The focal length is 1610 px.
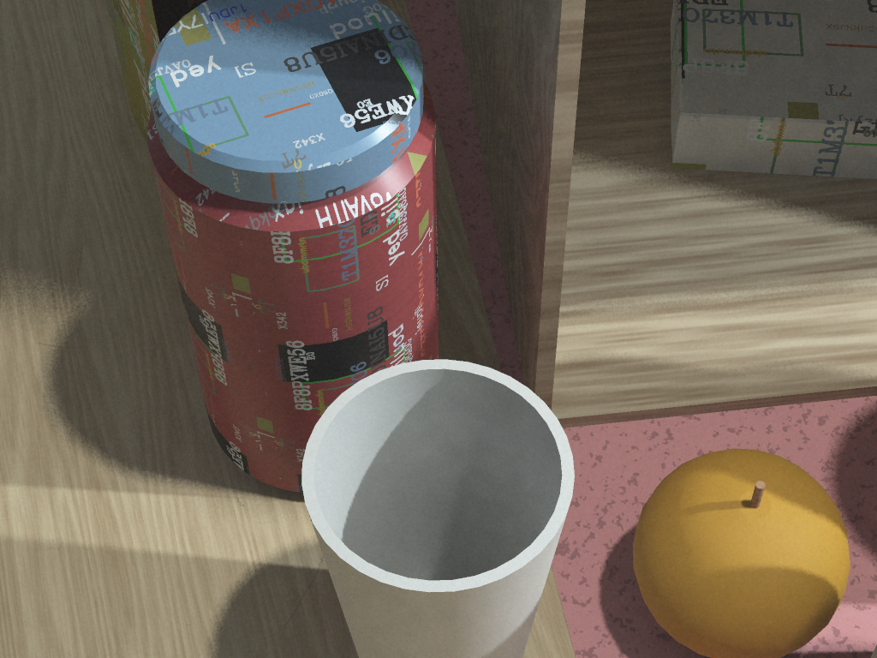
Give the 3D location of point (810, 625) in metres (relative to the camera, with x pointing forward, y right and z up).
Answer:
(0.434, 0.100, -0.080)

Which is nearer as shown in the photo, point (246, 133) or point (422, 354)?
point (246, 133)

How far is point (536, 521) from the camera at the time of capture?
41.9cm

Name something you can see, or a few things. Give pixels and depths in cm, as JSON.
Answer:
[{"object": "jar", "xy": [295, 210], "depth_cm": 39.3}]

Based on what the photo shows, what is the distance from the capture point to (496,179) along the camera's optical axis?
1.784 feet

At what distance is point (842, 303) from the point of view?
1.755ft

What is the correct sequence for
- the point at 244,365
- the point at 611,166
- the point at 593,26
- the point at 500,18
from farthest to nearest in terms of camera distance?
the point at 593,26 → the point at 611,166 → the point at 500,18 → the point at 244,365

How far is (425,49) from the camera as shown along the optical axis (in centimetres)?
61.8

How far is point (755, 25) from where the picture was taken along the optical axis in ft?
1.89

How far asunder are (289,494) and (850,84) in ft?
0.79

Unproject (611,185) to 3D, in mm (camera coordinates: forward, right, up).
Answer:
(567, 61, 51)

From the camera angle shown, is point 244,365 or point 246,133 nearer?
point 246,133

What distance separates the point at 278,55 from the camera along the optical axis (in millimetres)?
402

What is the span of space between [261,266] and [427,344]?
0.08 meters

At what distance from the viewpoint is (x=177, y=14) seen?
0.47 m

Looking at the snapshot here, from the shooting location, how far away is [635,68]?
602 mm

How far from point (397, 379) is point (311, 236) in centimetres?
4.2

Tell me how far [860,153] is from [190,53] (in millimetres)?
259
